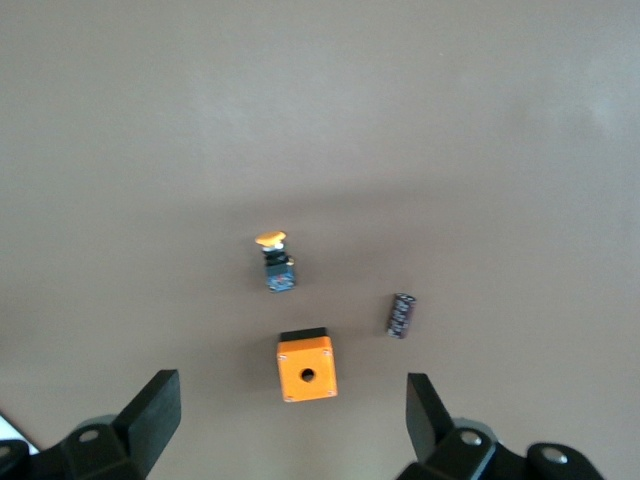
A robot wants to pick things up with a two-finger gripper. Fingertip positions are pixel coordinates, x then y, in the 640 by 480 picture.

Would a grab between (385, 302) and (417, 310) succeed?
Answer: Yes

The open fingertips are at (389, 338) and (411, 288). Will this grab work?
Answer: Yes

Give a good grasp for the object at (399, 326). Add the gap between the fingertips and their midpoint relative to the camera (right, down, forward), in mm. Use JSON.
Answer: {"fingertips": [[384, 311], [414, 316]], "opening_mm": 47, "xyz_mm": [116, 108, 582]}

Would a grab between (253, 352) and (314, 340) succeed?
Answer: No

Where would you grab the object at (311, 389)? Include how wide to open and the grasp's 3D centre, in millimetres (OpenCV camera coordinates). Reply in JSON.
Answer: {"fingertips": [[276, 367], [337, 359]], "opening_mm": 90, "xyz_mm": [-22, 177, 563]}

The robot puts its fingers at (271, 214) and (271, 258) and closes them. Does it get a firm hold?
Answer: No

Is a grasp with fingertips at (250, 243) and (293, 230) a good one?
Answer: Yes

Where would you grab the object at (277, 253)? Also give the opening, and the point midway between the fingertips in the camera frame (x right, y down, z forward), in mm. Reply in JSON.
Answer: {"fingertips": [[259, 264], [298, 255]], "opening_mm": 57, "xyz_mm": [-62, 26, 549]}

